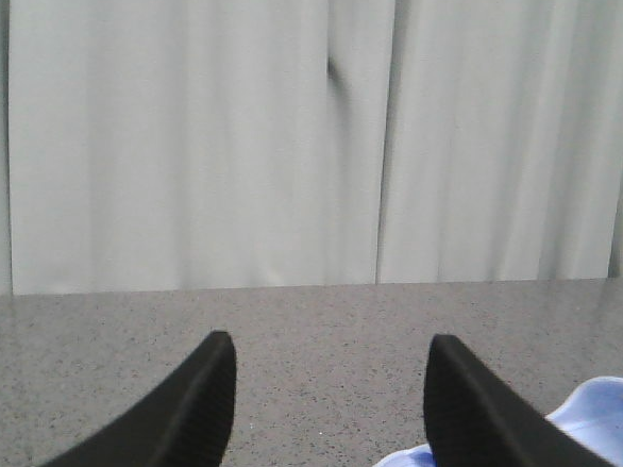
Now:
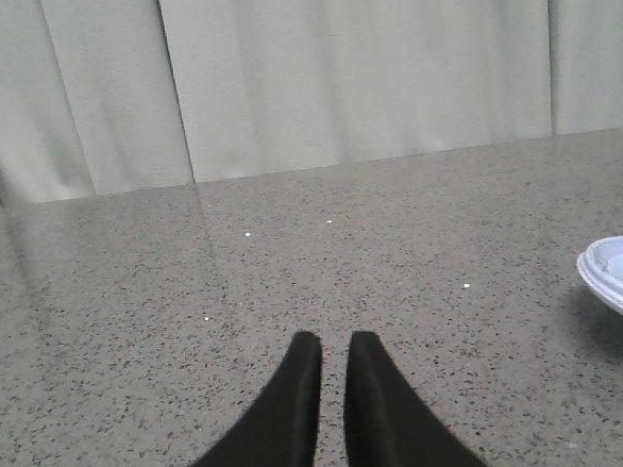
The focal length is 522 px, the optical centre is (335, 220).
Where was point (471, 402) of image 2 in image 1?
out of view
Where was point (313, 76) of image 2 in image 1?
[163, 203]
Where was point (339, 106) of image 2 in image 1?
[186, 233]
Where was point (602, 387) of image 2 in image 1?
out of view
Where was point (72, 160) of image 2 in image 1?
out of view
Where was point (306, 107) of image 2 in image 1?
[151, 232]
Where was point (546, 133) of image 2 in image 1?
[371, 279]
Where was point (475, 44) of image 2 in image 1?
[318, 198]
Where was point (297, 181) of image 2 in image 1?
[129, 308]
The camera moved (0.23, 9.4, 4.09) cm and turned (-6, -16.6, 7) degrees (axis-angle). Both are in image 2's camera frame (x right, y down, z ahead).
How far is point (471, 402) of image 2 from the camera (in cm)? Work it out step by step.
In image 1: out of view, so can't triangulate
Depth ≈ 23.5 cm
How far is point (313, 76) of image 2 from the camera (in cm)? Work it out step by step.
In image 1: (163, 203)
Lens distortion: small
Without the rotation = (163, 203) rotated by (6, 16.6, -7) degrees = (315, 161)
Disparity in y = 161 - 76 = 85 px
Pixels from centre = 161 - 220 = -59 px
Depth = (focal length · move down - pixels from centre · move ahead) / disparity = (522 · 9.4 - (-59) · 4.09) / 85 = (4906.8 - (-241.31)) / 85 = 5148.11 / 85 = 60.6 cm
